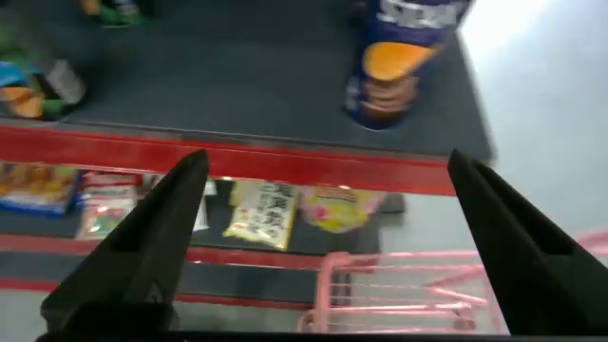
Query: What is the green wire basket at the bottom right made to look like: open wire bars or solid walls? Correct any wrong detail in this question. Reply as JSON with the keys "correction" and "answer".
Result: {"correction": "The basket is pink, not green.", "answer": "open wire bars"}
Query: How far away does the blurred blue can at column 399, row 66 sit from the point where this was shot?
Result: about 24.2 cm
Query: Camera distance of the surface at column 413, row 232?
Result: about 120.9 cm
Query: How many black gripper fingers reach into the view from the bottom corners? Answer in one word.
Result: Two
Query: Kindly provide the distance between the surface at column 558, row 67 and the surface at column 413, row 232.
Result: about 124.1 cm
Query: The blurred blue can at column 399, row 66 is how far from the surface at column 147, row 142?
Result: about 23.5 cm
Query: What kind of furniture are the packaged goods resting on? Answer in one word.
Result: Shelf
